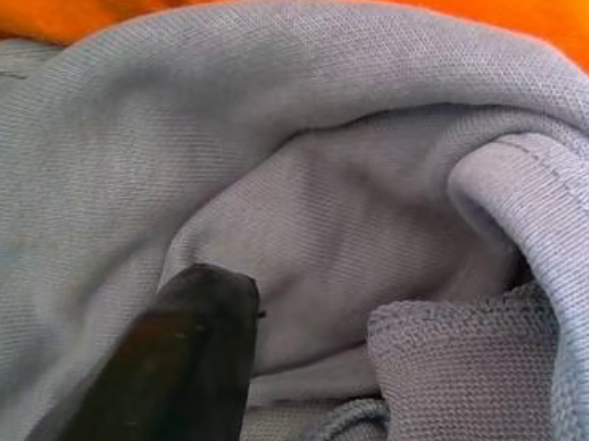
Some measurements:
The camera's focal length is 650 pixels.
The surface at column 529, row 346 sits 0.075 meters from the camera.
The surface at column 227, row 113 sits 0.099 meters from the camera.
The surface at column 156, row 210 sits 0.106 meters from the camera.
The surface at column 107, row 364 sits 0.071 meters from the camera.
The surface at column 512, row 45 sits 0.075 meters from the camera.
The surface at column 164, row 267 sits 0.109 meters from the camera.
